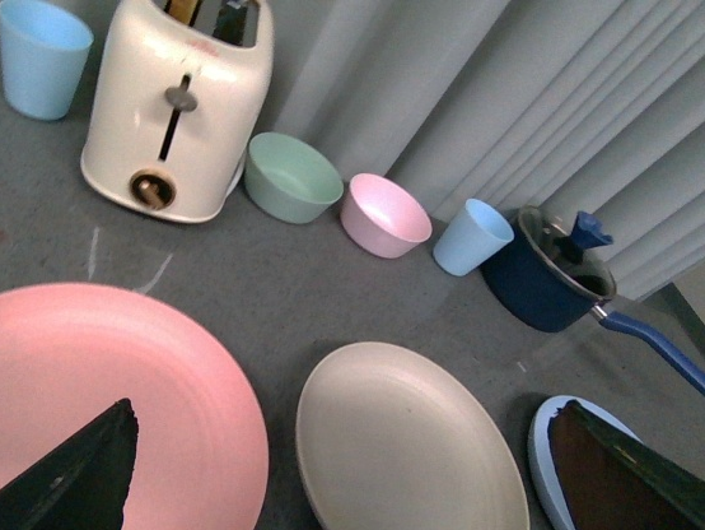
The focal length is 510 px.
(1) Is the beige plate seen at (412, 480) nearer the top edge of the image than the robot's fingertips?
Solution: no
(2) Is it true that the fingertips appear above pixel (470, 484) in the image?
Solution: yes
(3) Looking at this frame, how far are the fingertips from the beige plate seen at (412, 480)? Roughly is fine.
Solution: approx. 35 cm
